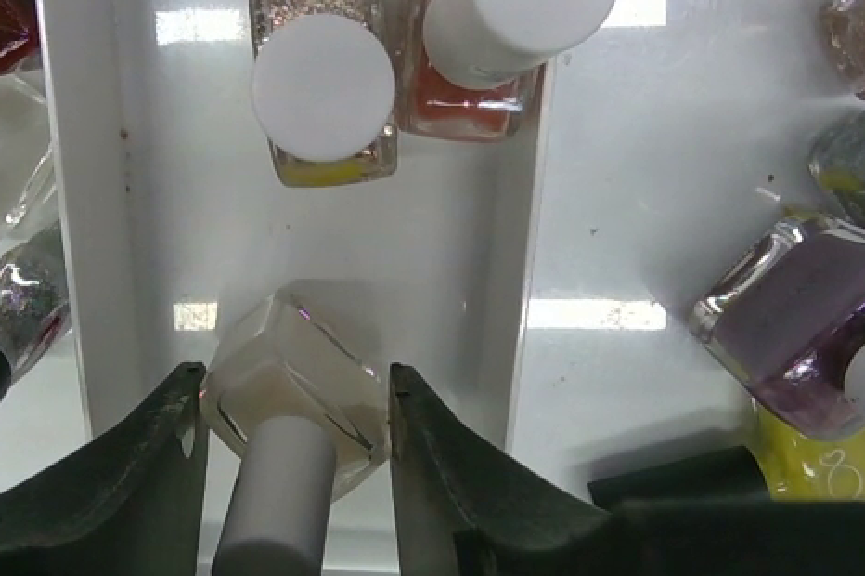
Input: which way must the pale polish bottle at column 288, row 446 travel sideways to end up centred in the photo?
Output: right
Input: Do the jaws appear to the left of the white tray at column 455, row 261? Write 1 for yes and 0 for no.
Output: 1
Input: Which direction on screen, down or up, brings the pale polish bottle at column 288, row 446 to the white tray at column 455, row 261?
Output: up
